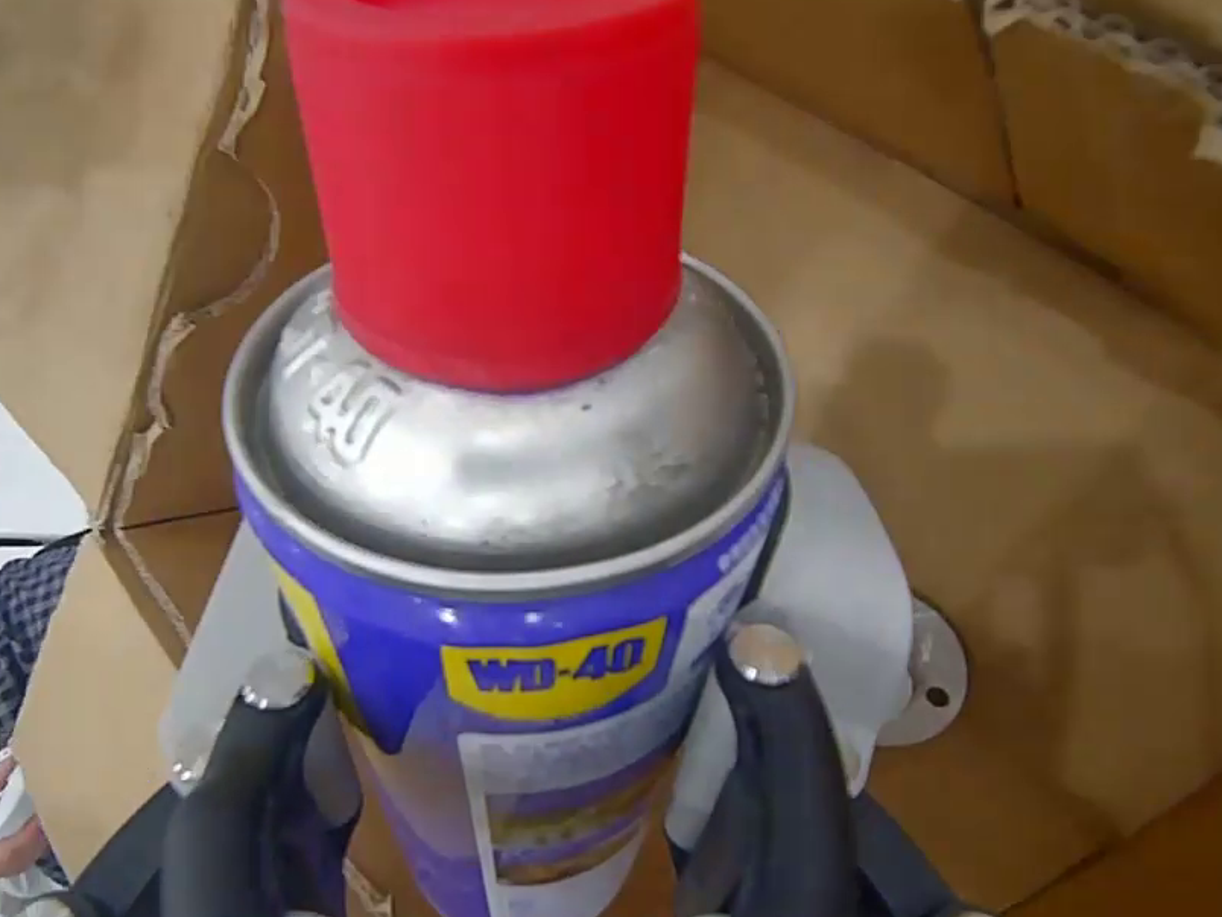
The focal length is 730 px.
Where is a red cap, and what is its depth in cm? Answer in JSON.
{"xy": [490, 161], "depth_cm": 5.5}
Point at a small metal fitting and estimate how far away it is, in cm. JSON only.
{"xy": [935, 675], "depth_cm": 22.7}
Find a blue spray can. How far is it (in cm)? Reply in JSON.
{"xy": [531, 577], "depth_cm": 6.6}
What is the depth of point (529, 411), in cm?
6.9
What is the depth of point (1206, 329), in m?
0.174
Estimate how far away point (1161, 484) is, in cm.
19.0
